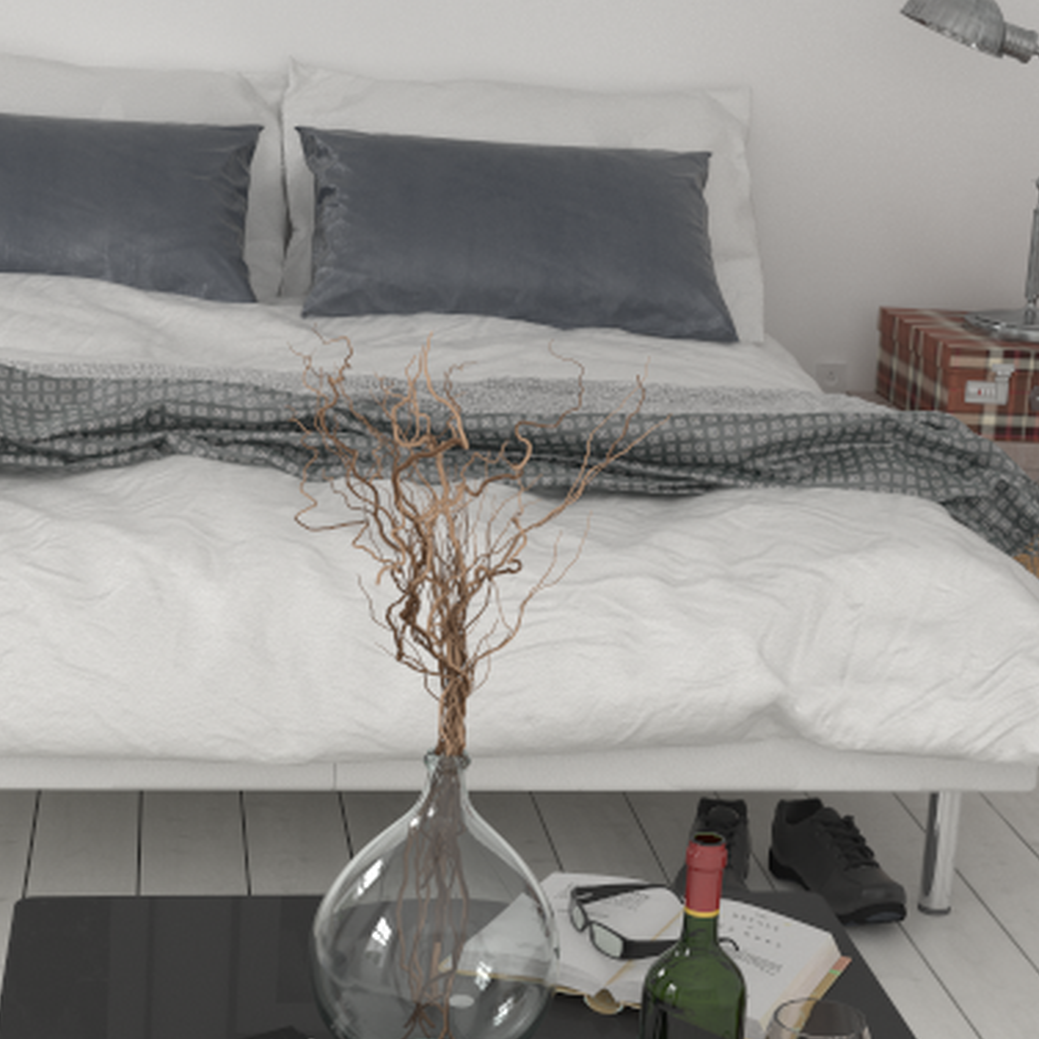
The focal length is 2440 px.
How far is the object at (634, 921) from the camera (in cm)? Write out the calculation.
Edge pixels: (570, 902), (684, 902)
Physical size ≈ 10.8 cm
Size in the image = 684 − 570 = 114 px
Depth = focal length × physical size / size in the image = 2440 × 10.8 / 114 = 231.2 cm
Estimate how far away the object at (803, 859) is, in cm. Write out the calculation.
Edge pixels: (694, 828), (902, 886)
Physical size ≈ 29.4 cm
Size in the image = √((902 − 694)² + (886 − 828)²) = 216 px
Depth = focal length × physical size / size in the image = 2440 × 29.4 / 216 = 332.1 cm
